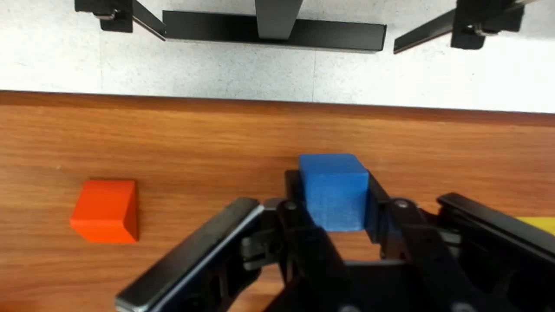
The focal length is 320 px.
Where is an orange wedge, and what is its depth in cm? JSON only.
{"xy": [104, 212], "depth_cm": 17.5}
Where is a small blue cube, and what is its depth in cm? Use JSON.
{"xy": [335, 196], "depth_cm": 14.5}
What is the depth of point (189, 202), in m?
0.19
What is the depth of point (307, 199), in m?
0.14
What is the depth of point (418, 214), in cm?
12.2
